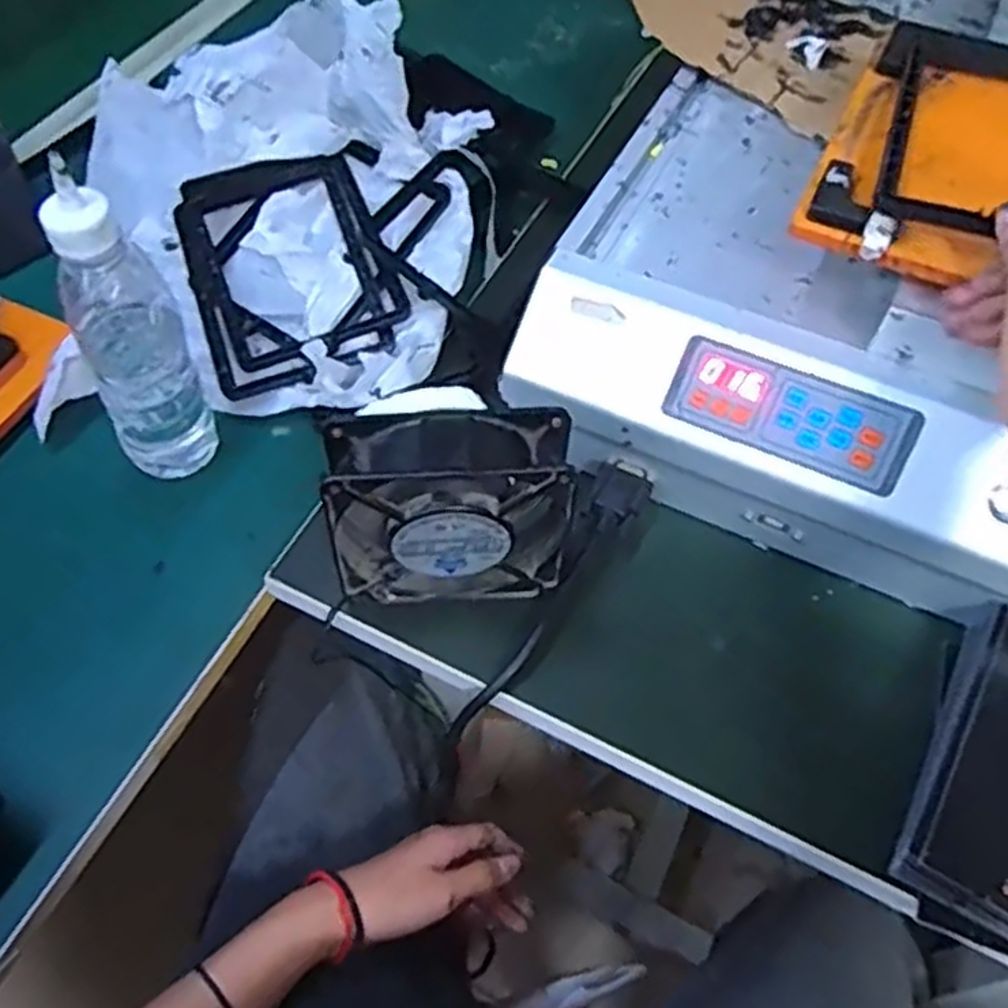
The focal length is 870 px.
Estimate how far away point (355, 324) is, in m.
0.583
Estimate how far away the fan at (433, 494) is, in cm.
45.2
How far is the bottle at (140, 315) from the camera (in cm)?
49.2
